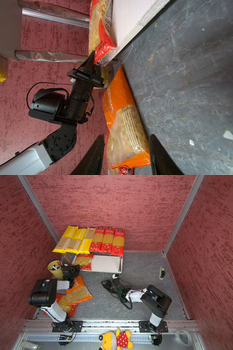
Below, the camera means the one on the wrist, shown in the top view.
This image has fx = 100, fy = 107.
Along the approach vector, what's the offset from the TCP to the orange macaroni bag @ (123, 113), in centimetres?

Approx. 14.6cm

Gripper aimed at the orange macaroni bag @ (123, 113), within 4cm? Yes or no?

No

